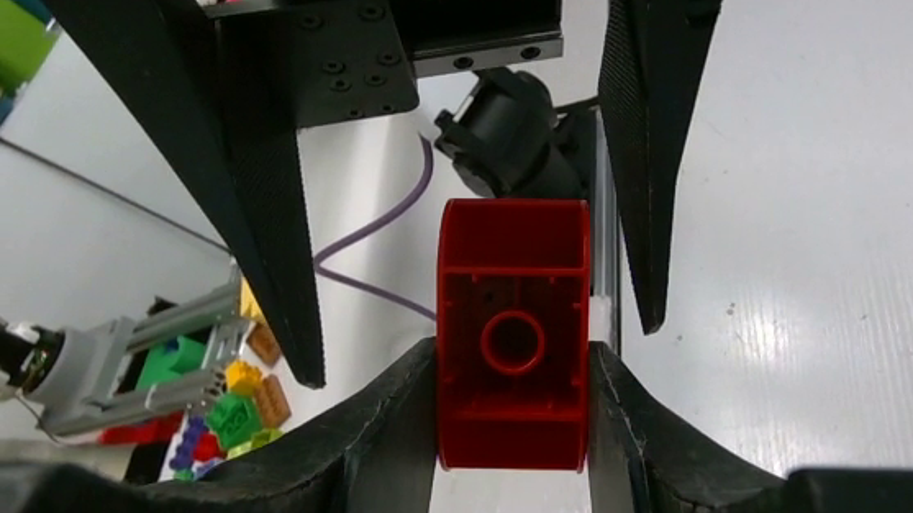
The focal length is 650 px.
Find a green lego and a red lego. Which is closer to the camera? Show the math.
Green lego: at (235, 420), depth ≈ 69.2 cm
Red lego: at (515, 256), depth ≈ 14.1 cm
Depths: 14.1 < 69.2
Answer: red lego
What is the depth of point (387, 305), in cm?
66.5
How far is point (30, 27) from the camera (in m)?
2.04
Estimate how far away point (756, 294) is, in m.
0.43
